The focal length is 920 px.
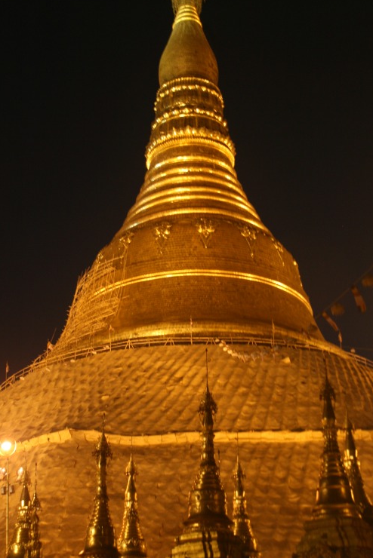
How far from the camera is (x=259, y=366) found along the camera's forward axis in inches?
974

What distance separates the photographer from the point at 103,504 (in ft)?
48.4

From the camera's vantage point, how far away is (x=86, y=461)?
2084cm

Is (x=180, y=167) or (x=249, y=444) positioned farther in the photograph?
(x=180, y=167)

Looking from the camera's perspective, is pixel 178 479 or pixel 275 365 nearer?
pixel 178 479

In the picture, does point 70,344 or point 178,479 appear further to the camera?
point 70,344

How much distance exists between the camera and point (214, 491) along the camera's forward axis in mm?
12843

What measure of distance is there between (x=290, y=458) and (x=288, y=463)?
0.54 feet

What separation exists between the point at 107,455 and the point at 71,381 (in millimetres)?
9178

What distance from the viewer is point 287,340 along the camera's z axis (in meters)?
27.9

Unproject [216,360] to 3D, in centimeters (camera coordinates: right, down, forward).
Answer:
(80, 218, 2490)

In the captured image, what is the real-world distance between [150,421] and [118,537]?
4517 mm

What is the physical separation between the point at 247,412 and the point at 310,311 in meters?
10.8

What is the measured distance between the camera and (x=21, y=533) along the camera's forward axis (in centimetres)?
1639

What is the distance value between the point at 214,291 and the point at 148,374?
17.6 feet

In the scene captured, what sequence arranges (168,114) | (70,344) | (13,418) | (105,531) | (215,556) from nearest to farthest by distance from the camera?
1. (215,556)
2. (105,531)
3. (13,418)
4. (70,344)
5. (168,114)

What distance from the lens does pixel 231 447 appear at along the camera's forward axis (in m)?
21.4

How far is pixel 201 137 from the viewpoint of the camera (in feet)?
117

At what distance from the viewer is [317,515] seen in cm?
1154

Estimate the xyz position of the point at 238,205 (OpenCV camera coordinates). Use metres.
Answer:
(1.89, -2.65, 33.28)

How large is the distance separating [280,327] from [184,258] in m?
3.83

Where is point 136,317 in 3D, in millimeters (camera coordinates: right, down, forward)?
(-1579, 1198, 29070)

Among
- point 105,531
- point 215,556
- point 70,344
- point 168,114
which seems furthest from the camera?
point 168,114
